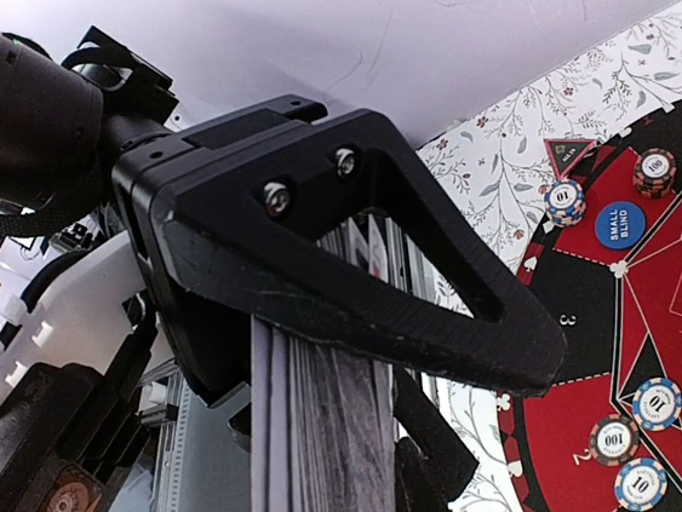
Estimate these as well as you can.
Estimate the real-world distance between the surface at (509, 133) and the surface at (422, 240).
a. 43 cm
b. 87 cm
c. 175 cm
a. 43 cm
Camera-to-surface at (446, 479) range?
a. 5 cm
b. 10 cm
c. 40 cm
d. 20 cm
b. 10 cm
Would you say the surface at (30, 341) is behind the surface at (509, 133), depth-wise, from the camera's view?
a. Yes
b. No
b. No
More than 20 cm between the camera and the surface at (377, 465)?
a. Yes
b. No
b. No
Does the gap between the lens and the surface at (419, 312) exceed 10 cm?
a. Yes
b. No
b. No
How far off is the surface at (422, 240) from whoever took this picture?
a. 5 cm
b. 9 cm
b. 9 cm
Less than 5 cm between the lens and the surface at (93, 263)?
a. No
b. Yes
a. No
